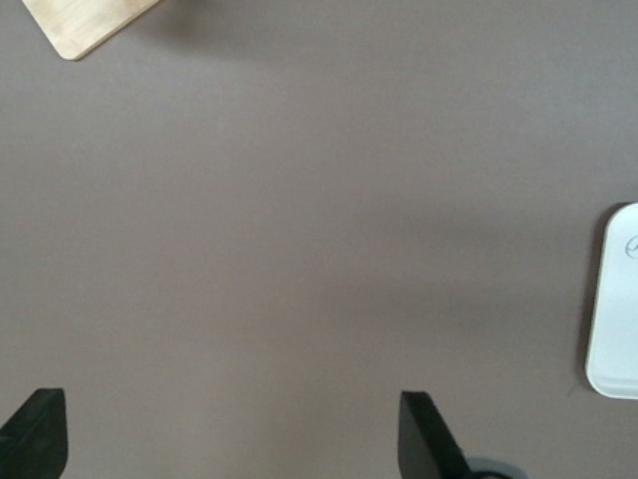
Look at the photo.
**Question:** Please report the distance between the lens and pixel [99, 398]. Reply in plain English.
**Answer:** In this image, the depth of pixel [99, 398] is roughly 655 millimetres.

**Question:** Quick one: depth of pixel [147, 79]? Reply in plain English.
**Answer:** Relative to the camera, pixel [147, 79] sits at a depth of 588 millimetres.

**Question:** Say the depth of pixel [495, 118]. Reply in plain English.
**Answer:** The camera depth at pixel [495, 118] is 613 millimetres.

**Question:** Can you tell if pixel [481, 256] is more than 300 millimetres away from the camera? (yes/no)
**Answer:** yes

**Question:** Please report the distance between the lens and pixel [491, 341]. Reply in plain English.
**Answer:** The camera's distance to pixel [491, 341] comes out to 661 millimetres.

